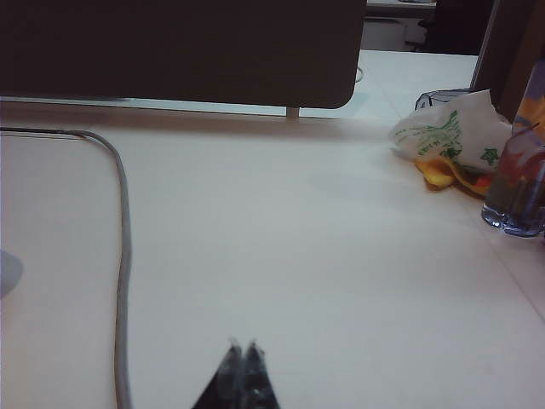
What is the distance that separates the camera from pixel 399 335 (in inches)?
11.13

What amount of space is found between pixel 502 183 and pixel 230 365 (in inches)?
15.53

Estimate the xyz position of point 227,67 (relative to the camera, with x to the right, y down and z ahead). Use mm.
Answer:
(-78, -214, 614)

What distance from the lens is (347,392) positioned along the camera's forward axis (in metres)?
0.24

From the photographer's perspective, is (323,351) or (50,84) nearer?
(323,351)

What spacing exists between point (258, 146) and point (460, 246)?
326mm

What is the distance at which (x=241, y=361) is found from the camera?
0.26 m

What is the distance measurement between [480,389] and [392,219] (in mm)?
199

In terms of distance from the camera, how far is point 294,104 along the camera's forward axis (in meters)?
0.64

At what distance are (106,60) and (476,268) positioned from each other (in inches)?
23.54

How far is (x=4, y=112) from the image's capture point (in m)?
0.71

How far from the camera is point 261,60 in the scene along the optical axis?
605 millimetres

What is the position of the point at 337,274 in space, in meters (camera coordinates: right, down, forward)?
(0.053, 0.063, 0.339)

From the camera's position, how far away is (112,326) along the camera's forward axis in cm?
28.8

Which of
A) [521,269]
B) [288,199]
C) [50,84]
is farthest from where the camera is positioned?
[50,84]

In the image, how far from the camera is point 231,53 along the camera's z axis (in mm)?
600

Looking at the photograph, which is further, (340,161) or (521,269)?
(340,161)
